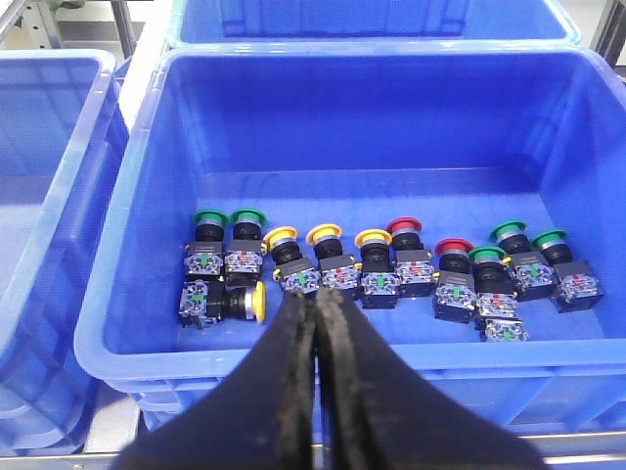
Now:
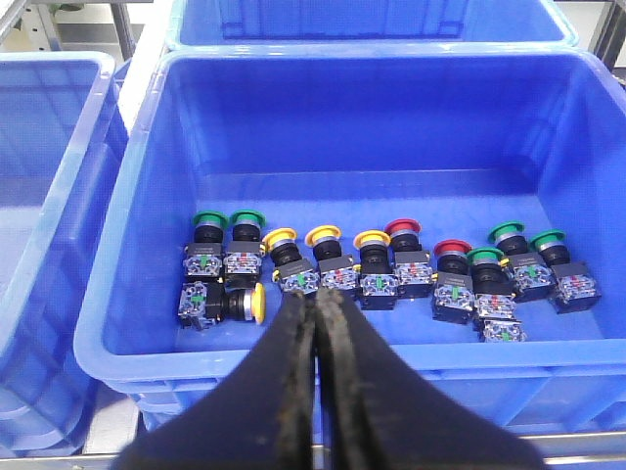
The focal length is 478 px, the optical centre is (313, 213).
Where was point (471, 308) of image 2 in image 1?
[473, 307]
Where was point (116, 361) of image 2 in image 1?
[117, 360]
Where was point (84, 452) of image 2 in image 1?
[85, 451]
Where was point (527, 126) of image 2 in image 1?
[529, 125]
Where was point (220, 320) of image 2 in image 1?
[221, 319]
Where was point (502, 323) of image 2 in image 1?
[504, 322]
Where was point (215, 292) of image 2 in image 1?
[216, 290]
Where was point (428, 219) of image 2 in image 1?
[430, 218]
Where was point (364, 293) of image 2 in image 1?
[365, 292]
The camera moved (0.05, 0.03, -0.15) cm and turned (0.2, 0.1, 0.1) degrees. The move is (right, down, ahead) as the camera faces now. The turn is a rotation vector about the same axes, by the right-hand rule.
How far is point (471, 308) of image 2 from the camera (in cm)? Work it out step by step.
Match in image 1: (473, 307)
Lens distortion: small
With the camera's turn undone = (473, 307) rotated by (-0.2, -0.1, -0.1) degrees = (472, 308)
Parallax in x = 472 - 471 = 1 px, too small to triangulate
Depth by eye ≈ 43.8 cm
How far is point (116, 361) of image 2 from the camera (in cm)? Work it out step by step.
Match in image 1: (117, 360)
Lens distortion: small
With the camera's turn undone = (117, 360) rotated by (-0.2, -0.1, -0.1) degrees = (116, 362)
Parallax in y = 362 - 361 = 1 px, too small to triangulate
Depth by eye ≈ 26.6 cm
